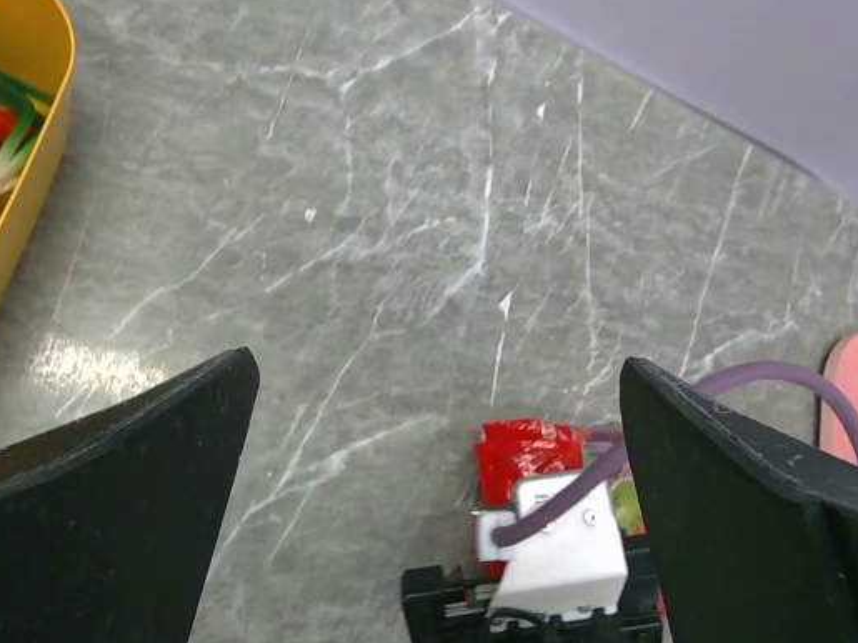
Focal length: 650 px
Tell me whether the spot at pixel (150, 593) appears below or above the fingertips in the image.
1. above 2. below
2. below
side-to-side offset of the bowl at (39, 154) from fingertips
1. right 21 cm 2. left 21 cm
2. left 21 cm
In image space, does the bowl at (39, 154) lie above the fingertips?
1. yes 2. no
1. yes
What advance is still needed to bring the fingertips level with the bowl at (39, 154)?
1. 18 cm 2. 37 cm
1. 18 cm
